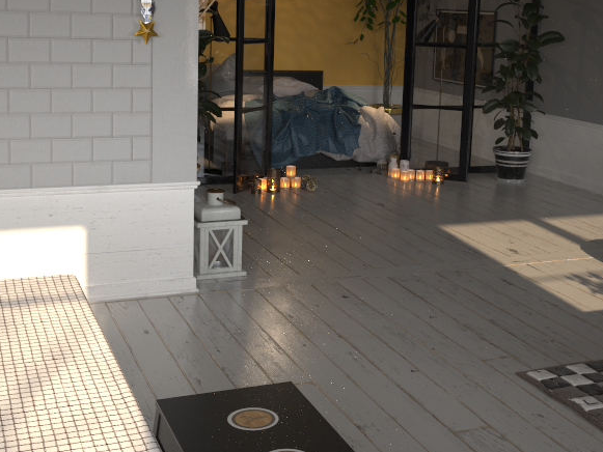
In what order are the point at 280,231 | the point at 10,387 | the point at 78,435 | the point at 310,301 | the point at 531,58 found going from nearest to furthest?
the point at 78,435, the point at 10,387, the point at 310,301, the point at 280,231, the point at 531,58

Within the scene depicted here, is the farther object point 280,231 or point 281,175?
point 281,175

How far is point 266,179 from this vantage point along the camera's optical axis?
24.8ft

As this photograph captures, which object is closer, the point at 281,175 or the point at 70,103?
the point at 70,103

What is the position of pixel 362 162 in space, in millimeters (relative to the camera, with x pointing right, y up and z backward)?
(589, 613, -8779)

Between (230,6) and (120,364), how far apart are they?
4249 millimetres

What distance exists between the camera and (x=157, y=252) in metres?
4.82

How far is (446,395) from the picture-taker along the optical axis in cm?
371

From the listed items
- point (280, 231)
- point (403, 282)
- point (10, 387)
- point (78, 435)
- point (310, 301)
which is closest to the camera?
point (78, 435)

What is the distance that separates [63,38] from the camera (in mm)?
4386

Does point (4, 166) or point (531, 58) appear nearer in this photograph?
point (4, 166)

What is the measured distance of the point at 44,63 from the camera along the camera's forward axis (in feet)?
14.4

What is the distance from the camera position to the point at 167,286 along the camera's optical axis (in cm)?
487

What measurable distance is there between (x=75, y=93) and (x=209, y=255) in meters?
1.22

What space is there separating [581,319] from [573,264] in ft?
3.44

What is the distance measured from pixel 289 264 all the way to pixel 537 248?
1.71m

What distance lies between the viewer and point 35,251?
15.1 ft

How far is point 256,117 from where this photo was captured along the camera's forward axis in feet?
24.8

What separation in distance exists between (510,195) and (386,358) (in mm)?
3944

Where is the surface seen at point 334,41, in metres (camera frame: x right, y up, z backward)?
(0.39, 2.17, -10.69)

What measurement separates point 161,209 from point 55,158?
596 mm

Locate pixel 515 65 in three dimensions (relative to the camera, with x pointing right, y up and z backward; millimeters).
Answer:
(1874, 1403, -7887)

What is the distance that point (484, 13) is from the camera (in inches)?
327
